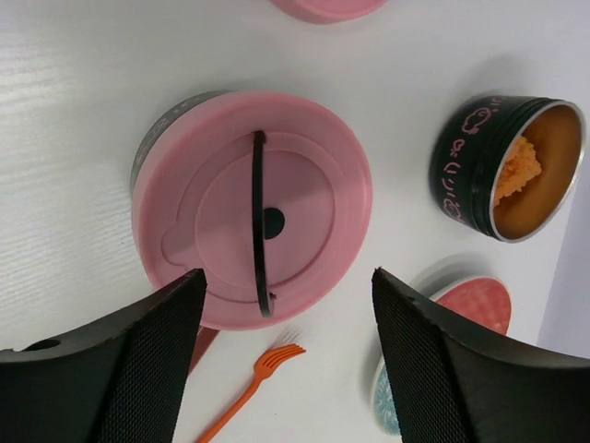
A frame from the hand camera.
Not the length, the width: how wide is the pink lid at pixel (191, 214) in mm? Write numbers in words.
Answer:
One hundred twenty-one millimetres
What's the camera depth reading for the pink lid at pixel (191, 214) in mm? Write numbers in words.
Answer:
One hundred fifty-six millimetres
